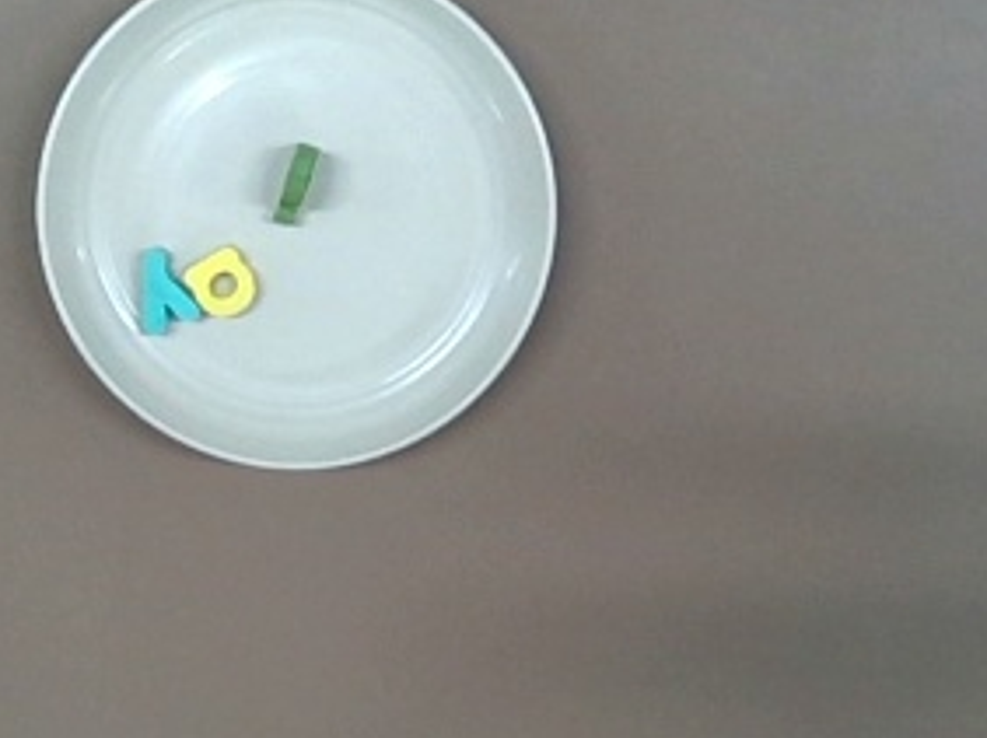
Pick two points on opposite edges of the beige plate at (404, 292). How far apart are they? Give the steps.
Actual size ≈ 20.0 cm
Opposite edges: (36, 211), (558, 211)
Size in the image = 558 − 36 = 522 px
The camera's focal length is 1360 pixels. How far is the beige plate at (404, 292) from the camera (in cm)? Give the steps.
Distance = focal length × actual size ÷ size in the image = 1360 × 20.0 ÷ 522 = 52.1 cm
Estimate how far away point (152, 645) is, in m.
0.581
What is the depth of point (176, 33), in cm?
51.7
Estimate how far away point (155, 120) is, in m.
0.529
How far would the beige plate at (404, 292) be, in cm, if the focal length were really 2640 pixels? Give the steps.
Distance = focal length × actual size ÷ size in the image = 2640 × 20.0 ÷ 522 = 101.1 cm
